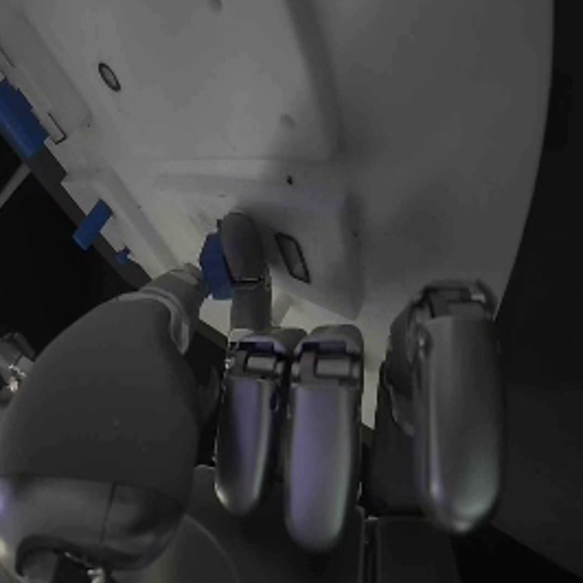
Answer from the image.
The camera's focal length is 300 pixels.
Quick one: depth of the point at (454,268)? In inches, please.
3.5 inches
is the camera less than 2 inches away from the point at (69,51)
no
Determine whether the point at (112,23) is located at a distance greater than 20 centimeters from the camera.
no
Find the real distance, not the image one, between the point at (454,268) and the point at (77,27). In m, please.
0.159 meters
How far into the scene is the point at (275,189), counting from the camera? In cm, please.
10.9 centimeters
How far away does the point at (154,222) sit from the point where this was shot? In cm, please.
21.7 centimeters
